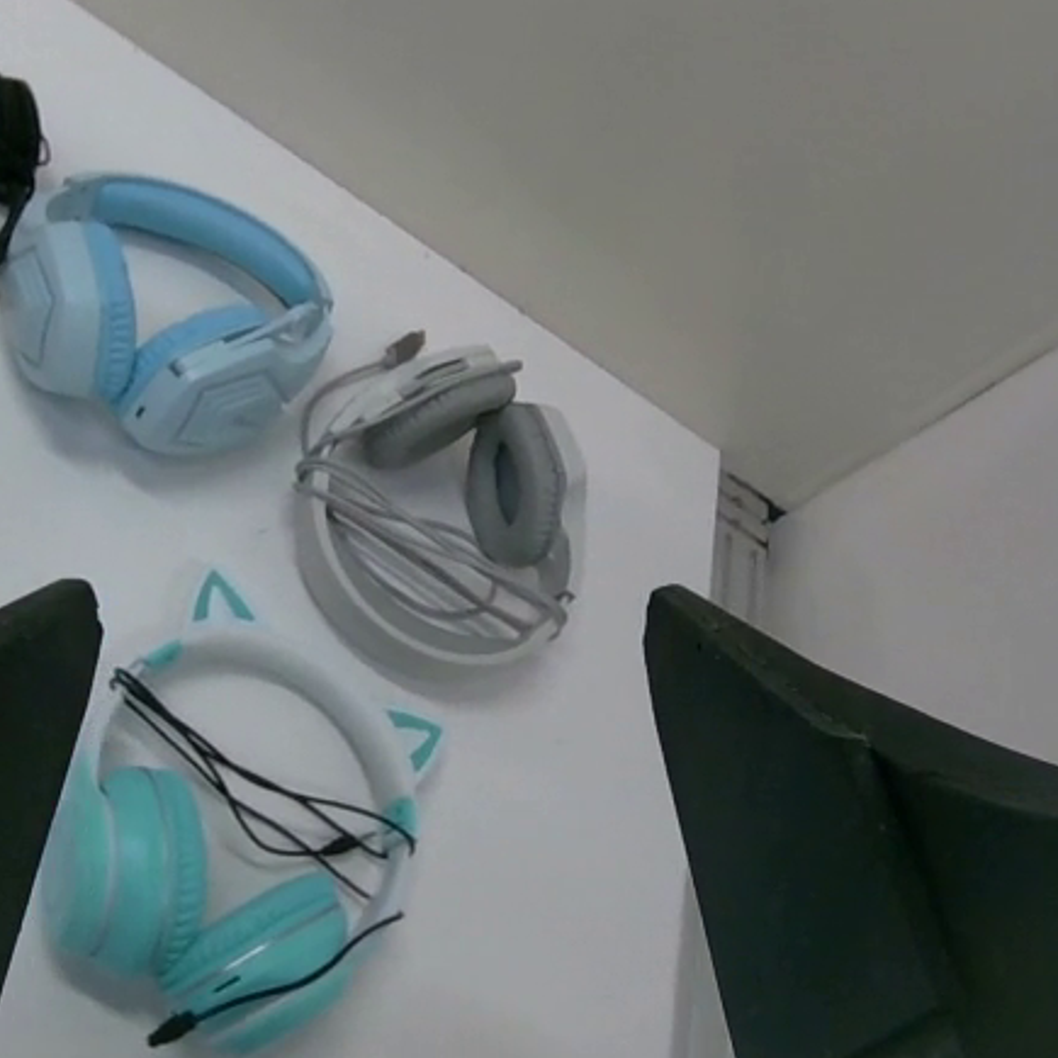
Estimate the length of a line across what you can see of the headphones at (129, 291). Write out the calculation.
True span ≈ 18.1 cm
Edges: (18, 226), (297, 391)
Apparent span = sqrt((297 - 18)^2 + (391 - 226)^2) = 324 px
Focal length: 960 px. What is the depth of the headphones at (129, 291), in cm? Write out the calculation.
Depth = focal length * true span / apparent span = 960 * 18.1 / 324 = 53.6 cm
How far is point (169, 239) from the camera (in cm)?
67.7
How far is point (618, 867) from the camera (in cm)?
59.9
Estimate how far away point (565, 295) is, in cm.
82.9
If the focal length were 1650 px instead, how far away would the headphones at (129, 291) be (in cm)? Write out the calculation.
Depth = focal length * true span / apparent span = 1650 * 18.1 / 324 = 92.2 cm
